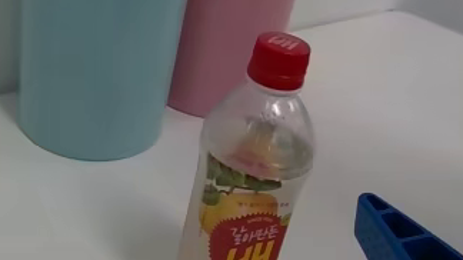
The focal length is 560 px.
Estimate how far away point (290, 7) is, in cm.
61.4
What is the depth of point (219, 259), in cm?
33.9
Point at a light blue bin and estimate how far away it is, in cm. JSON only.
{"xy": [103, 5], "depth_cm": 46.6}
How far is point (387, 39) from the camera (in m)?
0.946
